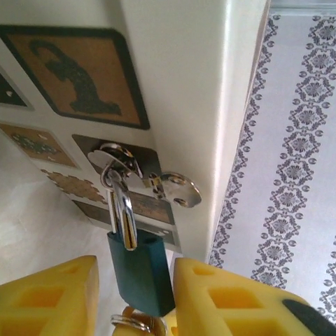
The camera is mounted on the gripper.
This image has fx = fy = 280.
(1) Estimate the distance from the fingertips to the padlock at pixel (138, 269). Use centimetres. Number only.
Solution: 0.6
